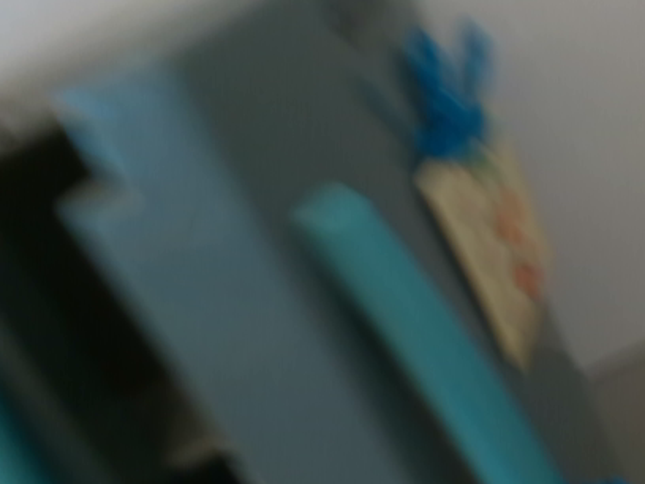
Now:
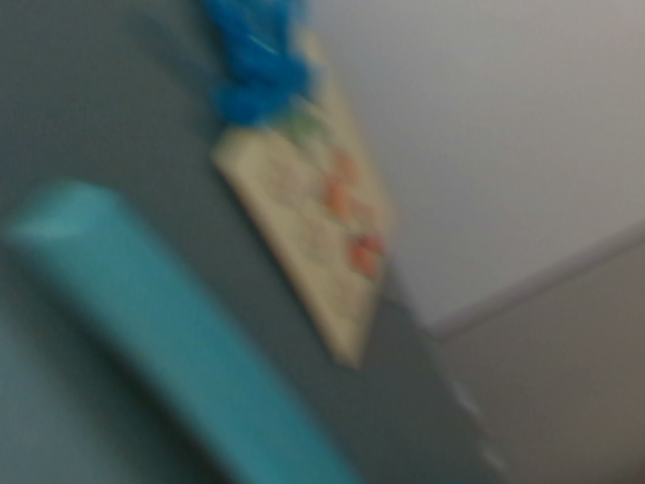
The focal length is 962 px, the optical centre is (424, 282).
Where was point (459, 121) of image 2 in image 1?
[615, 208]
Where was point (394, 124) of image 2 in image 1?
[556, 208]
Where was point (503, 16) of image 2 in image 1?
out of view
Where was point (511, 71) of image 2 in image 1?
out of view
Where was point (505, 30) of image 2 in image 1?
out of view
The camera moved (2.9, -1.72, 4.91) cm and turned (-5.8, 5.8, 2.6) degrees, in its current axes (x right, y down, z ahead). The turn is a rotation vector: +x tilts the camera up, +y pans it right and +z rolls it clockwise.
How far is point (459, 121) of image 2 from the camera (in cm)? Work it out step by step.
Match in image 1: (615, 208)
Lens distortion: small
With the camera's turn undone = (615, 208) rotated by (5.8, -5.8, -2.6) degrees = (512, 104)
Disparity in x = 512 - 459 = 53 px
Pixels from centre = 512 - 424 = 88 px
Depth = (focal length · move right - pixels from centre · move ahead) / disparity = (962 · 2.9 - 88 · 4.91) / 53 = (2789.8 - 432.08) / 53 = 2357.72 / 53 = 44.5 cm
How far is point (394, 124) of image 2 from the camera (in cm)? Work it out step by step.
Match in image 1: (556, 208)
Lens distortion: small
With the camera's turn undone = (556, 208) rotated by (5.8, -5.8, -2.6) degrees = (453, 106)
Disparity in x = 453 - 394 = 59 px
Pixels from centre = 453 - 424 = 29 px
Depth = (focal length · move right - pixels from centre · move ahead) / disparity = (962 · 2.9 - 29 · 4.91) / 59 = (2789.8 - 142.39) / 59 = 2647.41 / 59 = 44.9 cm
